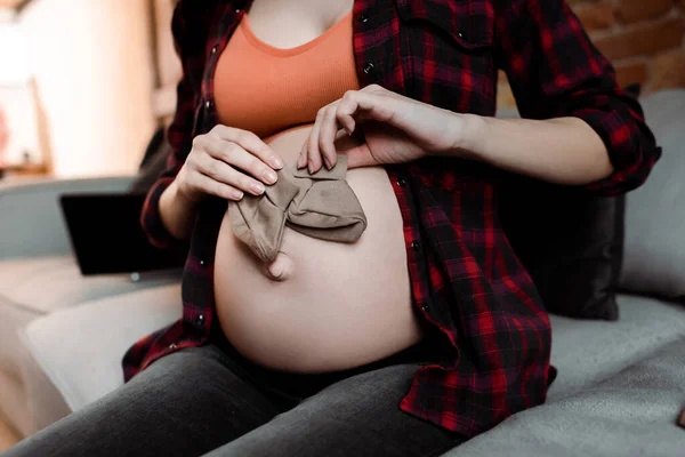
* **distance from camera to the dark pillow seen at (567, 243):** 1288 millimeters
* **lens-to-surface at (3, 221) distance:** 2042 millimeters
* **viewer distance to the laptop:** 1713 millimeters
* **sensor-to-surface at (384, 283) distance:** 978 millimeters
